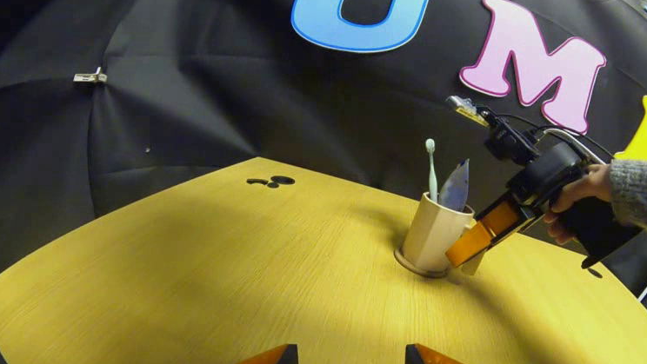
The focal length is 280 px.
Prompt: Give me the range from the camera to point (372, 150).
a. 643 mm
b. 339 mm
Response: a.

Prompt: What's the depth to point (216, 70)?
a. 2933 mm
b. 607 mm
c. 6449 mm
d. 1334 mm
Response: b.

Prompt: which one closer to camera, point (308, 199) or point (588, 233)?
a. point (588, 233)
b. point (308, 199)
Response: a.

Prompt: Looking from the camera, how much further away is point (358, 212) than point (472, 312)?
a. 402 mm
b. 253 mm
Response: b.

